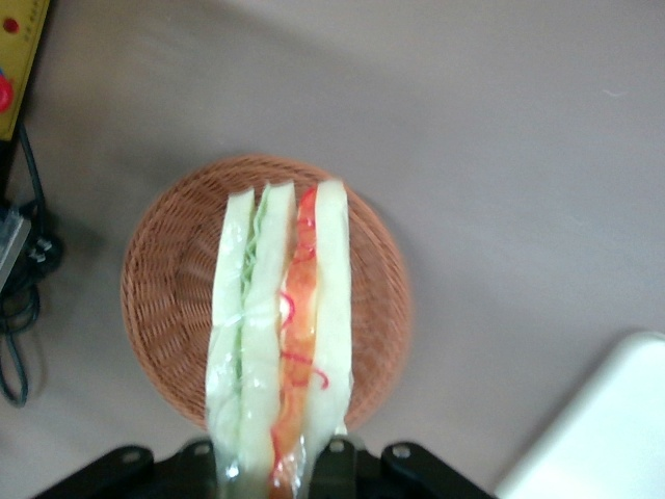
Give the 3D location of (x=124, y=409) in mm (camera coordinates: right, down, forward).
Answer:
(-256, 187, 485)

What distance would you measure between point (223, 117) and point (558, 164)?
1.114ft

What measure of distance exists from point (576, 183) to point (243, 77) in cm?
34.8

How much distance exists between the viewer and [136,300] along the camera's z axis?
1.345ft

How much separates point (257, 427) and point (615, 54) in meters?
0.445

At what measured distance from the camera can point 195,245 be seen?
429mm

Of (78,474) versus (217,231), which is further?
(217,231)

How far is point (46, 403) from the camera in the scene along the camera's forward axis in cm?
49.8

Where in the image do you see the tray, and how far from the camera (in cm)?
(603, 438), 41.3 cm

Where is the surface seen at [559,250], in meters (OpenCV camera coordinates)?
(0.222, -0.005, 0.397)

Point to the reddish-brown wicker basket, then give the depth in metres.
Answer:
[167, 301], 0.434 metres

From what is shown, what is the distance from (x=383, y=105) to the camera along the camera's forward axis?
15.78 inches

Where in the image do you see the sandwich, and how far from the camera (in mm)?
(278, 333), 118 mm

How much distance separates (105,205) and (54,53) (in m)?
0.171

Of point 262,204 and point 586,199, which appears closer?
point 262,204

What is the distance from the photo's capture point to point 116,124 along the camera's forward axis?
1.441 feet

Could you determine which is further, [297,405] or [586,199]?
[586,199]

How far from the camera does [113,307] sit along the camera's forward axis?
0.468 m

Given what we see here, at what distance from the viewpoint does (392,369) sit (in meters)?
0.379

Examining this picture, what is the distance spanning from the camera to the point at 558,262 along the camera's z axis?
0.398 m
